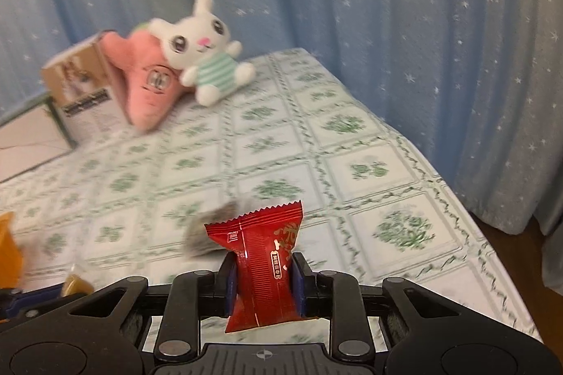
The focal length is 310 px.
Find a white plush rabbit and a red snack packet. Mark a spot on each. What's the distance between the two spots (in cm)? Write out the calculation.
White plush rabbit: pixel (197, 46), depth ≈ 45.6 cm
Red snack packet: pixel (261, 236), depth ≈ 13.7 cm
Offset across the image ≈ 27.3 cm
Depth offset = 45.6 - 13.7 = 31.9 cm
Total distance = sqrt(offset across the image^2 + depth offset^2) = sqrt(27.3^2 + 31.9^2) = 42.0 cm
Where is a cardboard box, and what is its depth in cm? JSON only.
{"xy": [88, 89], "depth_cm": 48.6}
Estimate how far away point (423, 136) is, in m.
0.794
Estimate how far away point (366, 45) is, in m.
0.682
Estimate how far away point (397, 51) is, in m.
0.667
